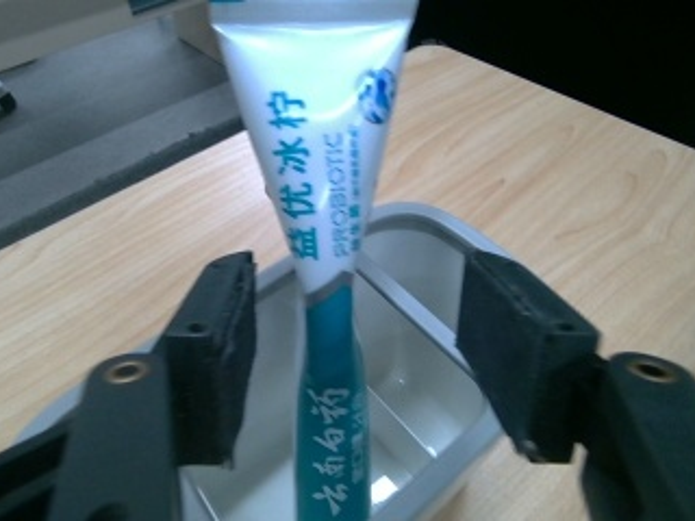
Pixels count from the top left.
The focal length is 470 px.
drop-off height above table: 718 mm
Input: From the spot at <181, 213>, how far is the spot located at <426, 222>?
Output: around 21.3 centimeters
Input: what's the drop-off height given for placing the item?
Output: the drop-off height is given as 718 mm above the table.
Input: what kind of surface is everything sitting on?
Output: a light wood-grain tabletop
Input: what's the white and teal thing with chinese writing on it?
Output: it looks like a tube of toothpaste.
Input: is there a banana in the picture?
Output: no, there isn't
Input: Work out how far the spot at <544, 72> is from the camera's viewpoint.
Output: around 125.7 centimeters
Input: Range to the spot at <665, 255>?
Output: around 31.0 centimeters
